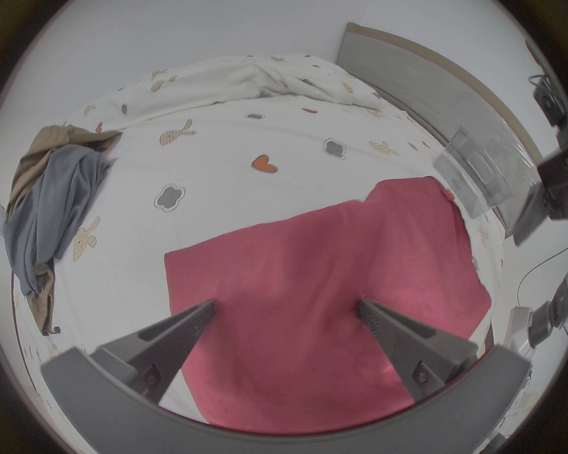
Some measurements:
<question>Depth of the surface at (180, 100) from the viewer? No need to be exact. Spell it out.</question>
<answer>two hundred ninety-three millimetres</answer>
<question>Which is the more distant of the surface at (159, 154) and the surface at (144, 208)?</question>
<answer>the surface at (159, 154)</answer>
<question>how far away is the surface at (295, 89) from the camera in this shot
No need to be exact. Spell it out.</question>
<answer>three hundred fifty-nine millimetres</answer>
